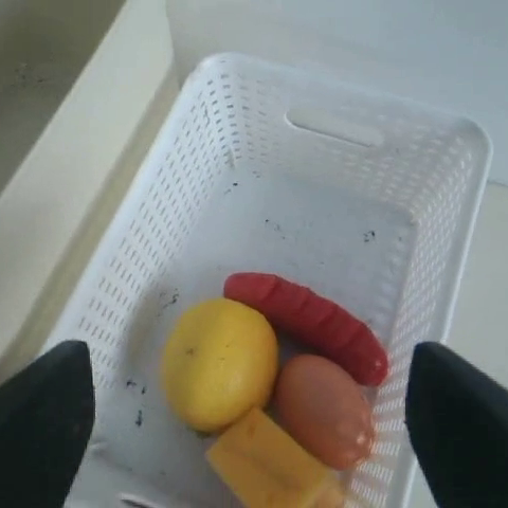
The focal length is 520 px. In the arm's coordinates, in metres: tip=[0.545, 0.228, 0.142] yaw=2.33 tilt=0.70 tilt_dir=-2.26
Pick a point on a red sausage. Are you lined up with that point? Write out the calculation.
Red sausage: at (318, 322)
Going straight down, the gripper lands at: (275, 398)
Offset right in the image ≈ 0.022 m
Offset up in the image ≈ 0.037 m
Image right, in the arm's axes = (cos(yaw), sin(yaw)) = (cos(2.33), sin(2.33)) = (-0.688, 0.725)
Image up, in the arm's axes = (-sin(yaw), cos(yaw)) = (-0.725, -0.688)
Move = offset right × image right + offset up × image up = 0.022 × (-0.688, 0.725) + 0.037 × (-0.725, -0.688) = (-0.042, -0.010) m
Goal = tip + move = (0.545, 0.228) + (-0.042, -0.010) = (0.503, 0.218) m
Distance to move = √((-0.042)² + (-0.010)²) = 0.043 m
Lined up (within 0.02 m)? 0.043 ≥ 0.02, so no
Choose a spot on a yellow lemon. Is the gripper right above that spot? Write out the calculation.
Yellow lemon: at (219, 367)
Going straight down, the gripper lands at: (275, 398)
Offset right in the image ≈ -0.024 m
Offset up in the image ≈ 0.012 m
Image right, in the arm's axes = (cos(yaw), sin(yaw)) = (cos(2.33), sin(2.33)) = (-0.688, 0.725)
Image up, in the arm's axes = (-sin(yaw), cos(yaw)) = (-0.725, -0.688)
Move = offset right × image right + offset up × image up = -0.024 × (-0.688, 0.725) + 0.012 × (-0.725, -0.688) = (0.008, -0.026) m
Goal = tip + move = (0.545, 0.228) + (0.008, -0.026) = (0.553, 0.202) m
Distance to move = √(0.008² + (-0.026)²) = 0.027 m
Lined up (within 0.02 m)? 0.027 ≥ 0.02, so no
